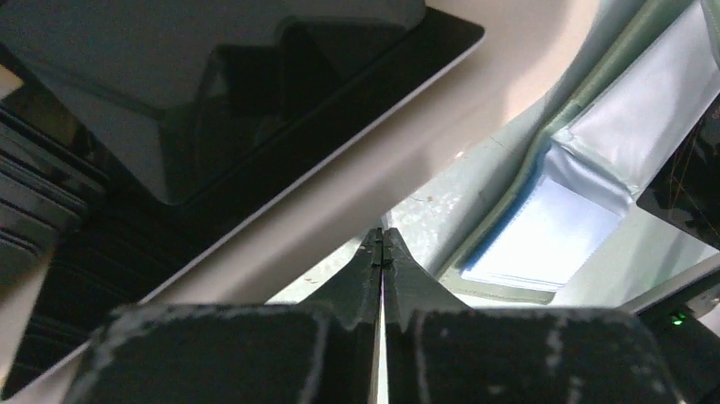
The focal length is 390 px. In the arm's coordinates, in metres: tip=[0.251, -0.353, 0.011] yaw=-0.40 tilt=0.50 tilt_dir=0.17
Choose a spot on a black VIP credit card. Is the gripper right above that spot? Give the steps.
Black VIP credit card: pixel (705, 195)
Where the gripper would land: (383, 236)
Error right in the image ~ 0.166 m
Error up in the image ~ -0.015 m (measured in the arm's xy plane; from this camera angle, the point appears above the landing spot)
Image right, in the arm's axes = (cos(yaw), sin(yaw)) = (cos(-0.40), sin(-0.40)) = (0.921, -0.389)
Image up, in the arm's axes = (-sin(yaw), cos(yaw)) = (0.389, 0.921)
Move = error right * image right + error up * image up = 0.166 * (0.921, -0.389) + (-0.015) * (0.389, 0.921) = (0.147, -0.078) m
Target = tip + move = (0.251, -0.353) + (0.147, -0.078) = (0.398, -0.431) m
Distance to move = sqrt(0.147**2 + (-0.078)**2) = 0.166 m
Lined up (within 0.02 m)? 0.166 >= 0.02, so no
